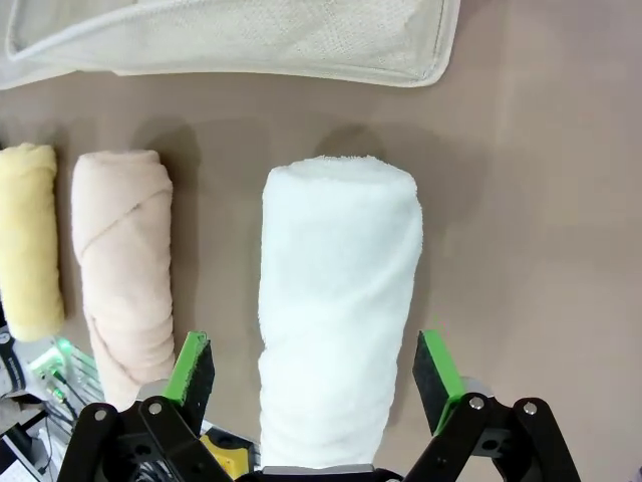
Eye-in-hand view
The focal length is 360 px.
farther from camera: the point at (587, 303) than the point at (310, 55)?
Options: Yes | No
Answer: Yes
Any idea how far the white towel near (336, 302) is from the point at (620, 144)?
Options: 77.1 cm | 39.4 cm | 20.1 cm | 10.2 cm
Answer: 20.1 cm
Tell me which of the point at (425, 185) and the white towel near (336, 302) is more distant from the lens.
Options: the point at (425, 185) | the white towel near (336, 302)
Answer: the point at (425, 185)
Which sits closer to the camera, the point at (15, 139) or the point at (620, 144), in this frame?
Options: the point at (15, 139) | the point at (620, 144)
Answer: the point at (620, 144)
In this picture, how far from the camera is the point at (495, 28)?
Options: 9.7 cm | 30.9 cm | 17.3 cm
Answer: 17.3 cm
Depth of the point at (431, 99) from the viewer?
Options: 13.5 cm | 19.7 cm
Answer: 19.7 cm
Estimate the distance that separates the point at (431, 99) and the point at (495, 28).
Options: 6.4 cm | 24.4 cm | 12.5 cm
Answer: 6.4 cm
